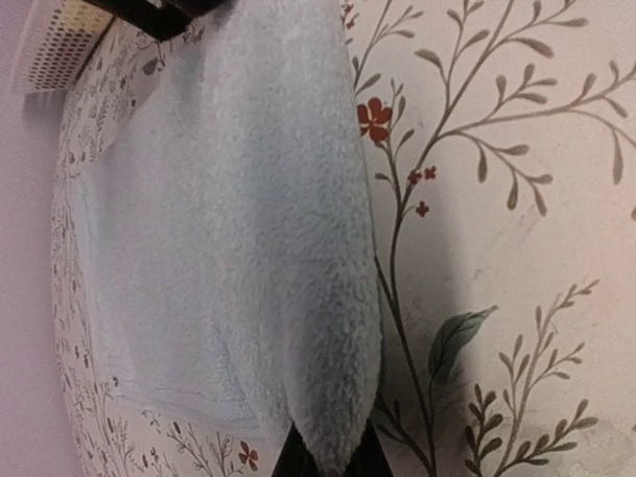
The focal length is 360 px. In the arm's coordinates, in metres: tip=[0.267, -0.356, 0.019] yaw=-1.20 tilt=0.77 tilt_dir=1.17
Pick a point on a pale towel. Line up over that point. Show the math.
Pale towel: at (228, 261)
Going straight down, the gripper lands at: (359, 409)
Offset right in the picture: about -0.057 m
Offset up in the picture: about 0.048 m
Picture right, in the arm's axes = (cos(yaw), sin(yaw)) = (cos(-1.20), sin(-1.20)) = (0.362, -0.932)
Picture up, in the arm's axes = (-sin(yaw), cos(yaw)) = (0.932, 0.362)
Move = offset right * picture right + offset up * picture up = -0.057 * (0.362, -0.932) + 0.048 * (0.932, 0.362) = (0.024, 0.071) m
Goal = tip + move = (0.267, -0.356) + (0.024, 0.071) = (0.291, -0.285) m
Length of the move = sqrt(0.024^2 + 0.071^2) = 0.075 m
Lined up to begin with (within 0.02 m)? 0.075 >= 0.02, so no
